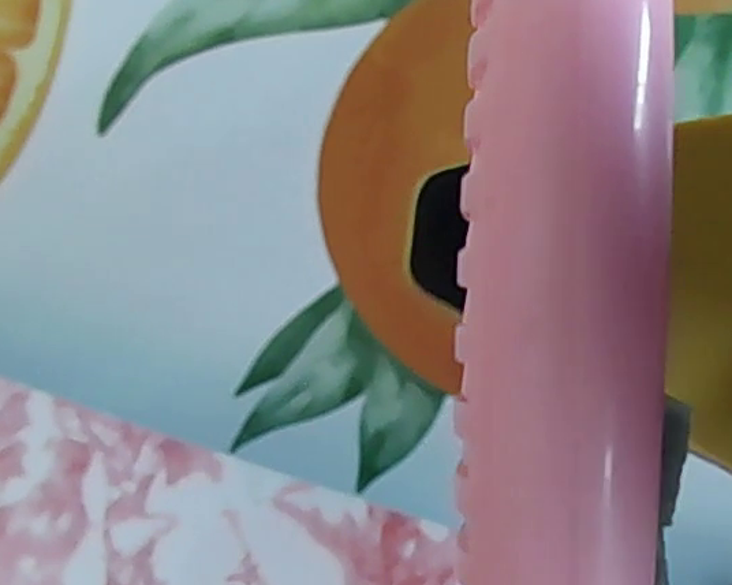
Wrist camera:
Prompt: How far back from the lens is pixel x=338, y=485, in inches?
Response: 21.6 in or so.

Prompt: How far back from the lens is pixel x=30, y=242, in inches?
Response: 19.0 in or so.

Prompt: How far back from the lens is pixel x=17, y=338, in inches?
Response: 20.4 in or so.

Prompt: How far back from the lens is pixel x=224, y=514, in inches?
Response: 17.7 in or so.

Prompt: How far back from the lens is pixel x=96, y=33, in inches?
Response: 16.3 in or so.

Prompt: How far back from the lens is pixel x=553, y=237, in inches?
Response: 2.1 in or so.

